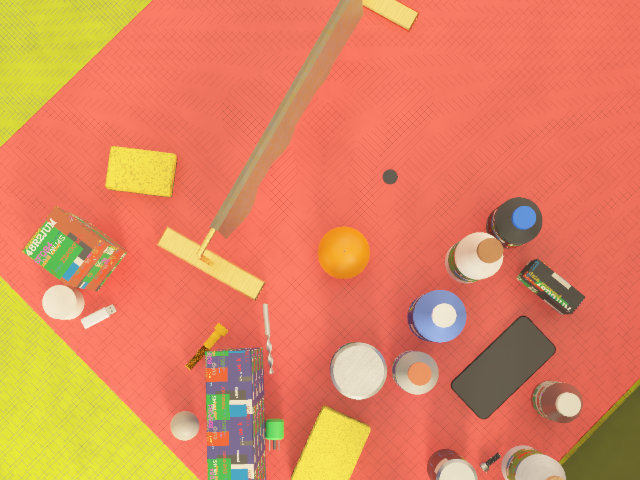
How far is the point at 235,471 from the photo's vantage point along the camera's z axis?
129.0 centimetres

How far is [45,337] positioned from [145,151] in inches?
36.76

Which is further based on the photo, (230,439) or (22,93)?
(22,93)

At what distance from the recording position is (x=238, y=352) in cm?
130.1

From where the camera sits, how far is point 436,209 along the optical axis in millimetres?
1601

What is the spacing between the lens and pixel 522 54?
5.313 feet

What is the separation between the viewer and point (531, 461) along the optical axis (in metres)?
1.430

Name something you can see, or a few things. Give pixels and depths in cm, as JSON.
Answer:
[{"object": "ball", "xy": [184, 425], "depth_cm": 153.7}, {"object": "bolt", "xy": [207, 345], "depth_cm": 157.0}]

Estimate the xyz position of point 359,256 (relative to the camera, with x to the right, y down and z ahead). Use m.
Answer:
(0.054, 0.022, 1.534)

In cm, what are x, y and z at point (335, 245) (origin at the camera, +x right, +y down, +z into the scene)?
(2.1, 0.7, 153.1)

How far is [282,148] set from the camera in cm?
153.1

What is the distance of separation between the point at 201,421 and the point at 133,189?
337 mm

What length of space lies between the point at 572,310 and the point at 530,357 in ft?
0.329

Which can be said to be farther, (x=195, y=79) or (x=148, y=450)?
(x=148, y=450)

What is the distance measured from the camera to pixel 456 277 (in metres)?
1.555

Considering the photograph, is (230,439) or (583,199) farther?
(583,199)

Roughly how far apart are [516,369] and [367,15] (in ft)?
1.790

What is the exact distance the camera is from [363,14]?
5.140 feet
